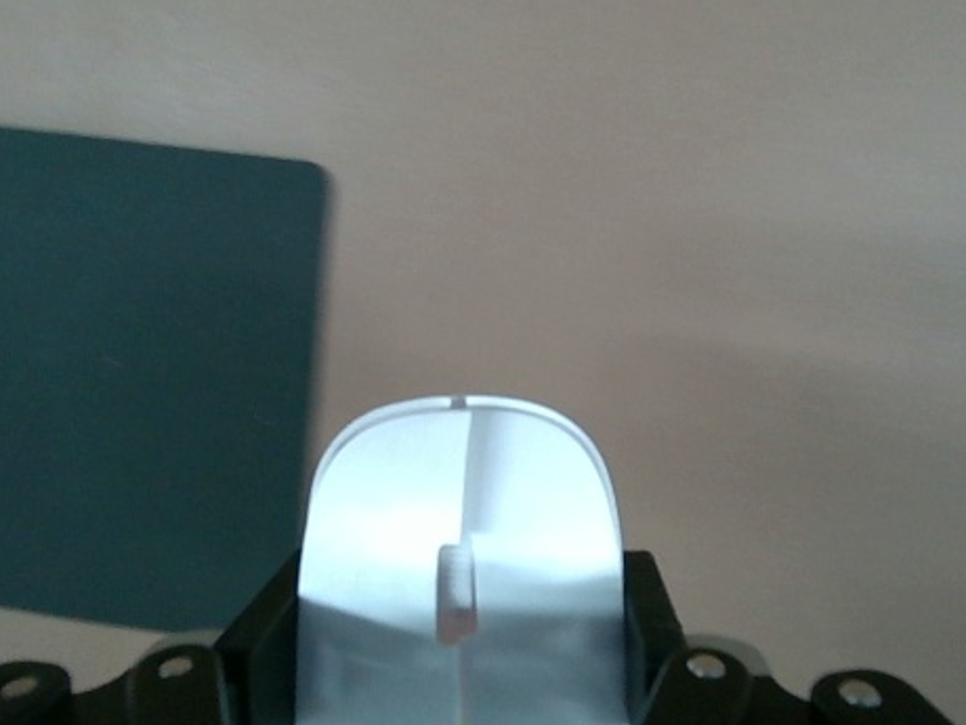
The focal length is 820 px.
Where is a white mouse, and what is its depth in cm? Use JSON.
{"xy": [465, 551], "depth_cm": 14.4}
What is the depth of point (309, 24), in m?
0.309
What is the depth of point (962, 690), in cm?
33.1
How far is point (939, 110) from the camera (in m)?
0.298
